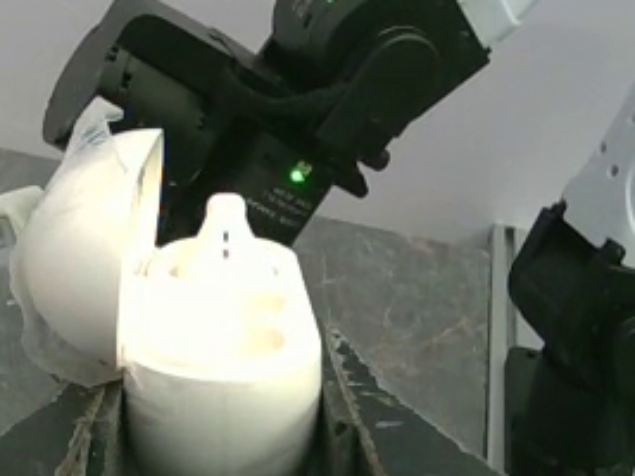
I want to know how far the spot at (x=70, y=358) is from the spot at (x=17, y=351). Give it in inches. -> Approximately 19.4 in.
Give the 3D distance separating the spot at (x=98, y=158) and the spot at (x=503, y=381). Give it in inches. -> I get 20.8 in.
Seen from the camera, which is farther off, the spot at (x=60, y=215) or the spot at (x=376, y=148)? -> That's the spot at (x=376, y=148).
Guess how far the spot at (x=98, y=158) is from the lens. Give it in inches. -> Roughly 5.3 in from the viewpoint.
